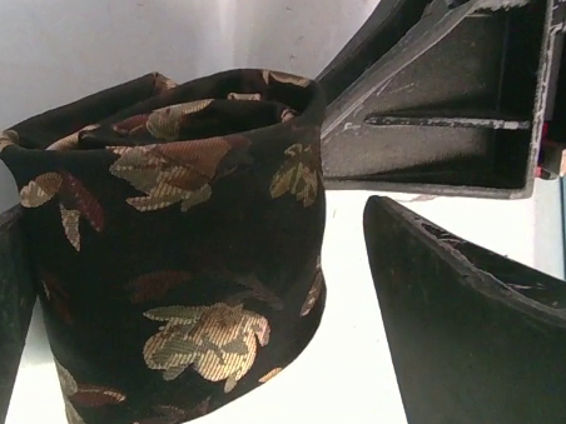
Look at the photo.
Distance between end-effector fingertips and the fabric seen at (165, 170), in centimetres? 3.5
